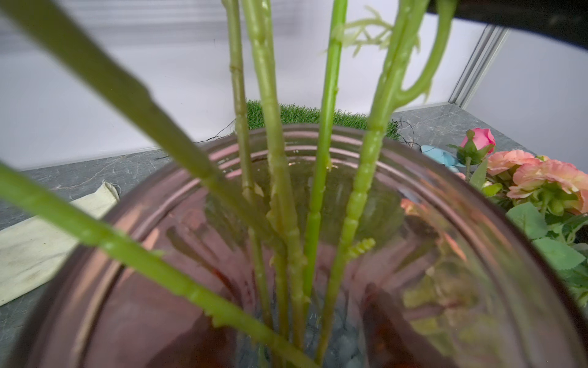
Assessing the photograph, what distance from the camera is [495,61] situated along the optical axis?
518 millimetres

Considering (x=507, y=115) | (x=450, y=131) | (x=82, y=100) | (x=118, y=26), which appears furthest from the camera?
(x=507, y=115)

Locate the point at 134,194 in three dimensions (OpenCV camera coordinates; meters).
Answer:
(-0.052, 0.004, 0.066)

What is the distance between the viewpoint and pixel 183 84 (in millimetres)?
399

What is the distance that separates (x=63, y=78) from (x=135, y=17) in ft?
0.498

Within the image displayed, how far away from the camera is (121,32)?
1.074 ft

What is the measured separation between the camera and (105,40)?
12.82 inches

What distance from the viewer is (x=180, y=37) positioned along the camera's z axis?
35.8 centimetres

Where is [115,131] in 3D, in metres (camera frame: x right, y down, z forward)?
(-0.351, -0.093, 0.402)

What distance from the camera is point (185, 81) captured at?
397 millimetres

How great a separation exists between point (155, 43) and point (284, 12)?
0.772 feet

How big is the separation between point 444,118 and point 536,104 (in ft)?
0.573

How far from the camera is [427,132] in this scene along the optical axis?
1.517 ft

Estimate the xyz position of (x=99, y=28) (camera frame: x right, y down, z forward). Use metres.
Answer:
(-0.301, -0.221, 0.316)

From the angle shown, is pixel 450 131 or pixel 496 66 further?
pixel 496 66

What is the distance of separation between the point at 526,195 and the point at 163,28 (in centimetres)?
57.8

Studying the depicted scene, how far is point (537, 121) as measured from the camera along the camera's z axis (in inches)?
17.78

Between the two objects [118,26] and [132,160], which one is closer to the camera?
[118,26]

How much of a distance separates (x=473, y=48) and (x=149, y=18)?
73.3 centimetres

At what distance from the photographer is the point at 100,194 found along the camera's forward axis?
327mm

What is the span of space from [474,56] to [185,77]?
70.6cm

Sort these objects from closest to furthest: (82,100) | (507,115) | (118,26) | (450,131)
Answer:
(118,26), (82,100), (450,131), (507,115)

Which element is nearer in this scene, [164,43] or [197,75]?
[164,43]
